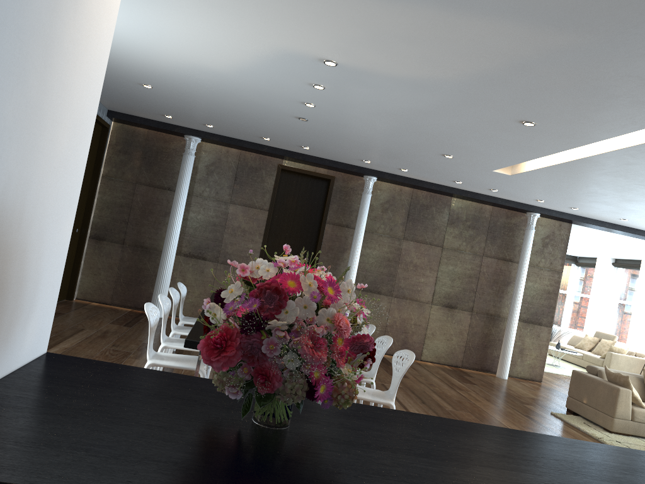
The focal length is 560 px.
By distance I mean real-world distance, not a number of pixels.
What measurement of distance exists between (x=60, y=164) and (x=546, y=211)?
9.06m

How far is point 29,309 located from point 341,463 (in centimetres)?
106

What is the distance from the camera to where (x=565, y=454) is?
6.66 feet

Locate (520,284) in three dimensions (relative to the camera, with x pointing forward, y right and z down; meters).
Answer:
(9.60, 3.40, 0.73)

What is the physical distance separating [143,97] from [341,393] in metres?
6.45

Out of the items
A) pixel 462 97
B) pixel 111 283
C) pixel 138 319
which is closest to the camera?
pixel 462 97

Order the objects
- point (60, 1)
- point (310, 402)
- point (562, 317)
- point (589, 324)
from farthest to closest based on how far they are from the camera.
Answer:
point (562, 317)
point (589, 324)
point (310, 402)
point (60, 1)

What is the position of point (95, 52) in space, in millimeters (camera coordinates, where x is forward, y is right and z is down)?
(1861, -756, -630)

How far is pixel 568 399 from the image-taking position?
7773mm

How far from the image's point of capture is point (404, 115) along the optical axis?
559 cm

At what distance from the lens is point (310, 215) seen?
9635mm

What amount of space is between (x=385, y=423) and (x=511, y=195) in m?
7.62

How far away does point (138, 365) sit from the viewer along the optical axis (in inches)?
223

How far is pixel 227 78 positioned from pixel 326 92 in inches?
40.2

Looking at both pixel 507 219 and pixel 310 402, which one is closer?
pixel 310 402

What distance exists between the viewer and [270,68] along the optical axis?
4942mm

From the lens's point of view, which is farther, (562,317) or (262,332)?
(562,317)

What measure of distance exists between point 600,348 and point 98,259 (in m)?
11.6

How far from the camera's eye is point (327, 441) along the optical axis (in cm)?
164

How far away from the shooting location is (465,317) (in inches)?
385

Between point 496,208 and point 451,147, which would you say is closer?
point 451,147

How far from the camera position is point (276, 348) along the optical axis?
1496mm

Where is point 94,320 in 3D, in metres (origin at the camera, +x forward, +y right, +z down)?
(7.52, -3.07, 1.06)
